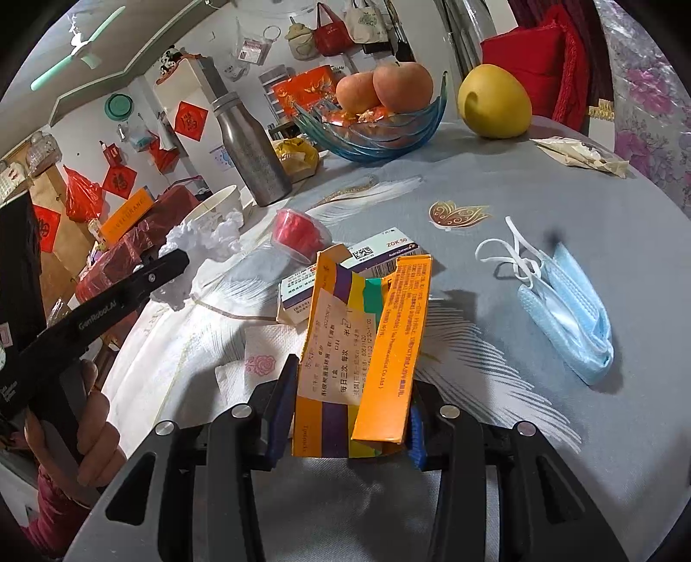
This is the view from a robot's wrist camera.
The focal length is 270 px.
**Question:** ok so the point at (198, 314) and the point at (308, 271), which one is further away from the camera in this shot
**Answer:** the point at (198, 314)

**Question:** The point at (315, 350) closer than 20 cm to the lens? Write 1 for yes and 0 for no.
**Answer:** 1

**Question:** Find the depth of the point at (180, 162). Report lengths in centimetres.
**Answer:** 215.3 cm

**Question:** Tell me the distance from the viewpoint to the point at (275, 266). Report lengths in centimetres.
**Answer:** 24.0 cm

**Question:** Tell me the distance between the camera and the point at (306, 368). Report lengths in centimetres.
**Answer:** 10.5 cm

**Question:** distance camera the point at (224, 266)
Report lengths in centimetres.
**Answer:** 29.3 cm

